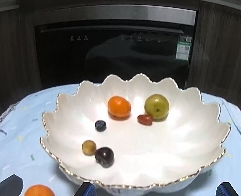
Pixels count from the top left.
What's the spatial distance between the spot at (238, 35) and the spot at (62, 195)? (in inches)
Roughly 25.2 in.
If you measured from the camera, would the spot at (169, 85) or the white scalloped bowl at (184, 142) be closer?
The white scalloped bowl at (184, 142).
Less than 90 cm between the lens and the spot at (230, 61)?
Yes.
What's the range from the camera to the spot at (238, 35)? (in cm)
Roughly 50.6 cm.
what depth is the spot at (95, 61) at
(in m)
Roughly 0.676 m.
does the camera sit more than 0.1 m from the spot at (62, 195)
Yes.
